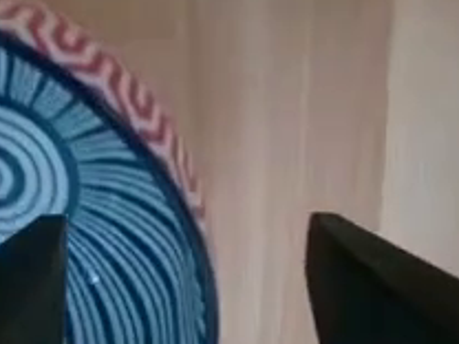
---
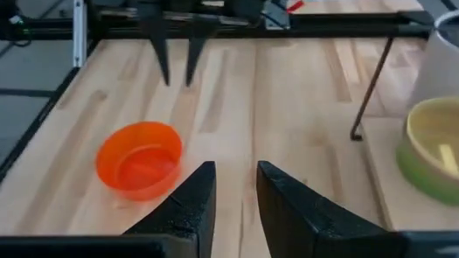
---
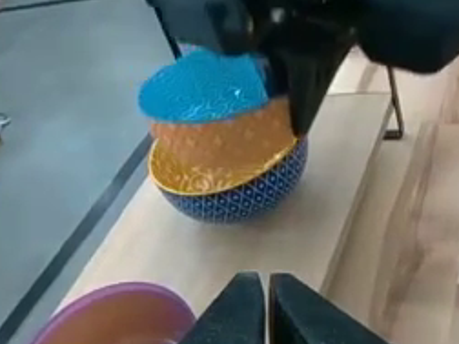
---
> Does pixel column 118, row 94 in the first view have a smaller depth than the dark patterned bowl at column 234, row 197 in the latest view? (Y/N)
Y
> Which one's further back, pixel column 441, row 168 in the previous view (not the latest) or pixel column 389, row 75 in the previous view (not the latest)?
pixel column 389, row 75 in the previous view (not the latest)
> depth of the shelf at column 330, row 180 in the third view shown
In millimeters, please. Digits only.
453
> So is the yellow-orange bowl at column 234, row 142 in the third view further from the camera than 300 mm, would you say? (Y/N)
Y
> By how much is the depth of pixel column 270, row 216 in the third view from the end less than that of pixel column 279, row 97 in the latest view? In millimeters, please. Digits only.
179
